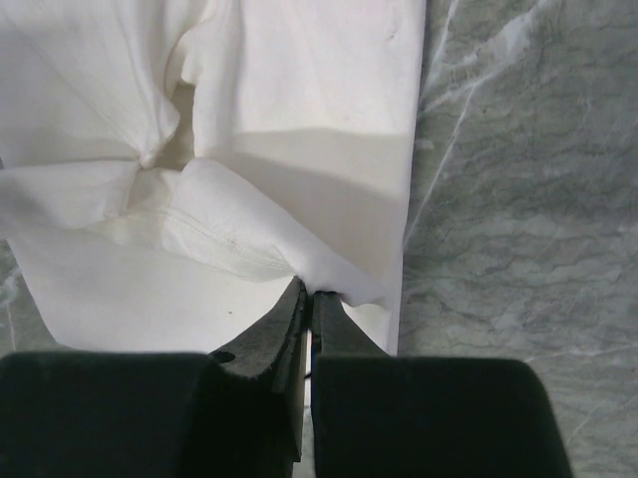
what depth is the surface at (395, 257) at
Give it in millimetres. 198 millimetres, roughly.
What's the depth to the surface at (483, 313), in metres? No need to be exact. The camera is 0.21 metres from the surface at (483, 313).
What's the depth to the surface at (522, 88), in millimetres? The camera is 165 millimetres from the surface at (522, 88).
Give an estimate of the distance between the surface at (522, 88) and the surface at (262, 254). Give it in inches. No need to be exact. roughly 5 inches
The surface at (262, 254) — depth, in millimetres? The camera is 171 millimetres from the surface at (262, 254).
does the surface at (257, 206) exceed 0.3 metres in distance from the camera No
